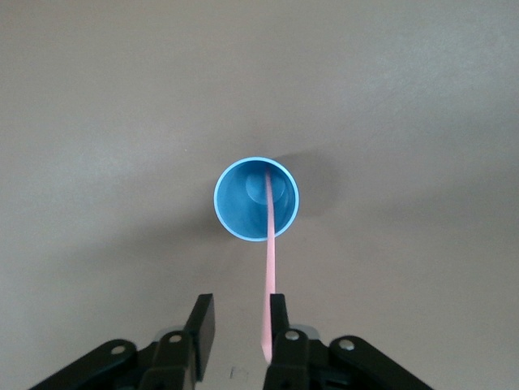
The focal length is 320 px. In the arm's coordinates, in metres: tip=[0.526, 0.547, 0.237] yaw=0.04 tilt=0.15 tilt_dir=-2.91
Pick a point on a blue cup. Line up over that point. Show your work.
Blue cup: pixel (240, 194)
Going straight down, the gripper lands at: (267, 243)
Error right in the image ≈ -0.043 m
Error up in the image ≈ 0.032 m
Image right, in the arm's axes = (cos(yaw), sin(yaw)) = (cos(0.04), sin(0.04)) = (0.999, 0.040)
Image up, in the arm's axes = (-sin(yaw), cos(yaw)) = (-0.040, 0.999)
Move = error right × image right + error up × image up = -0.043 × (0.999, 0.040) + 0.032 × (-0.040, 0.999) = (-0.044, 0.030) m
Target = tip + move = (0.526, 0.547) + (-0.044, 0.030) = (0.482, 0.577) m
Length of the move = √((-0.044)² + 0.030²) = 0.053 m
Lined up already (within 0.02 m)? 0.053 ≥ 0.02, so no
